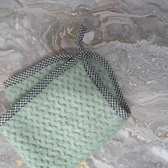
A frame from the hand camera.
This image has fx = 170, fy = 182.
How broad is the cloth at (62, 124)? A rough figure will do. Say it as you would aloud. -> Sixteen centimetres.
